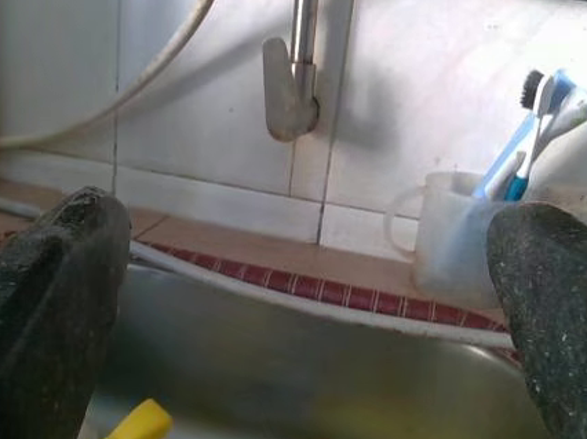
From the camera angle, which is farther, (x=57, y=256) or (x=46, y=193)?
(x=46, y=193)

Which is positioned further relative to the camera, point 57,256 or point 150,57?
point 150,57

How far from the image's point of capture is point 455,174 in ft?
1.389

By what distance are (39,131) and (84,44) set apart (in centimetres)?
9.3

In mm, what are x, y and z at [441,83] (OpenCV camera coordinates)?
(109, -101, 412)

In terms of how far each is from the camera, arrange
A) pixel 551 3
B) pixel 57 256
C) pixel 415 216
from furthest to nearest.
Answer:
pixel 415 216
pixel 551 3
pixel 57 256

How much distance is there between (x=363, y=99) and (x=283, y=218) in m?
0.118

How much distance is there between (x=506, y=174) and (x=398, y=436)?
0.645ft

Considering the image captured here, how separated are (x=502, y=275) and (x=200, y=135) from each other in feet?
1.275

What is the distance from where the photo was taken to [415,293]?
0.404m

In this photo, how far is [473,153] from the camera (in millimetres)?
422

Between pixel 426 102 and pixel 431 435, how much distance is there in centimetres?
23.7

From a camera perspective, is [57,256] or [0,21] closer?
[57,256]

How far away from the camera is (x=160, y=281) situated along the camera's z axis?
405mm

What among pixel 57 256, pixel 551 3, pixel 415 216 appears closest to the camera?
pixel 57 256

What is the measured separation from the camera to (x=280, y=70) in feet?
1.173

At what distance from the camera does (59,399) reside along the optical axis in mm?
69

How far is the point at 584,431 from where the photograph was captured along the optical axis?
0.076 meters

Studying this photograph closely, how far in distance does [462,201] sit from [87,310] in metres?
0.325

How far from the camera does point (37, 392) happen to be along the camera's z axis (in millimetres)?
63

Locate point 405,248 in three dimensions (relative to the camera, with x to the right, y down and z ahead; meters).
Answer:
(0.089, 0.022, 0.450)

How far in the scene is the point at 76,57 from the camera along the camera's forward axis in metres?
0.464

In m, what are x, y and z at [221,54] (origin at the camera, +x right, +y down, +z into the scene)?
(-0.059, -0.134, 0.439)
